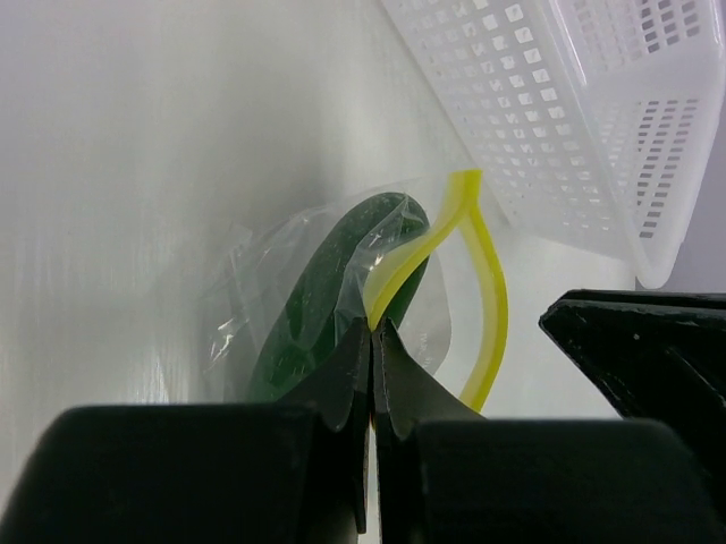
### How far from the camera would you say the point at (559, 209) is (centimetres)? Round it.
27 cm

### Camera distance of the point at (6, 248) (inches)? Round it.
6 in

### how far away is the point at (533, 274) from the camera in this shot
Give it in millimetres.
375 mm

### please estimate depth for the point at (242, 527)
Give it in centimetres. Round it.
3 cm

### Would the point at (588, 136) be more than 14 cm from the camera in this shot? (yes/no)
yes

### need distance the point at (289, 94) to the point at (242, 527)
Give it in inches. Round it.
9 in

